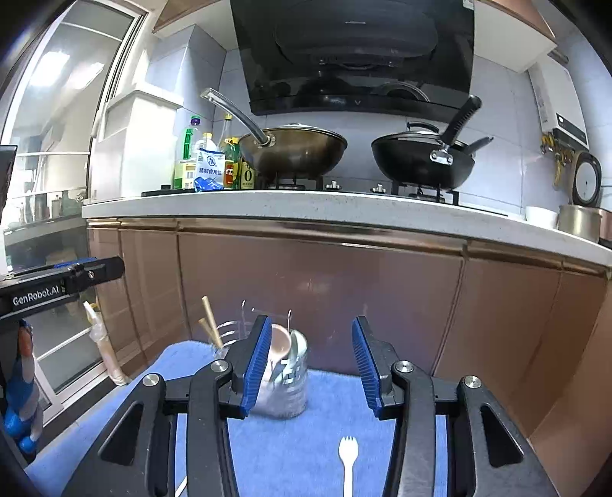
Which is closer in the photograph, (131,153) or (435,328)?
(435,328)

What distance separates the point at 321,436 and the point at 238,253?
33.9 cm

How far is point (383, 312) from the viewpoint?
38.7cm

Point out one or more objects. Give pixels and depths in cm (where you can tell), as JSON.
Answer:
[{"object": "black wok", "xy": [421, 159], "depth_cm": 48.9}, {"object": "white plastic fork-spoon", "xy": [348, 463]}, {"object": "pale round spoon", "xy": [279, 342], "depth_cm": 32.3}, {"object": "white counter", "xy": [268, 208], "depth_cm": 37.7}, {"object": "big brassy wok", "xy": [295, 151], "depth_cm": 54.7}]

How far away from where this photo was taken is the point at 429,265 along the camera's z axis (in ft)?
1.15

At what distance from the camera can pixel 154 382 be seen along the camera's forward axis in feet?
0.20

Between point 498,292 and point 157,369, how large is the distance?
26.85 inches

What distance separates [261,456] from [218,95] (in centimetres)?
58.6

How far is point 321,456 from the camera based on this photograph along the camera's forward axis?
242 millimetres

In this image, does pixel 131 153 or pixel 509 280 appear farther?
pixel 131 153

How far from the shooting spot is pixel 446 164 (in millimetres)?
461

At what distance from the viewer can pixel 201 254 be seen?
436 millimetres

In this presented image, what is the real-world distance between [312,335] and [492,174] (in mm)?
951

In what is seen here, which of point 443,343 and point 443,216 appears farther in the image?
point 443,343

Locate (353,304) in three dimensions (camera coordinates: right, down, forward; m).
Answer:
(0.071, 0.074, 0.394)

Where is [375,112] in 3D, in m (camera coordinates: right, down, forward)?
(0.246, -0.573, 0.756)

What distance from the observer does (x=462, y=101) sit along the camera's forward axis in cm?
59.9

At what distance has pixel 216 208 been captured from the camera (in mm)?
398
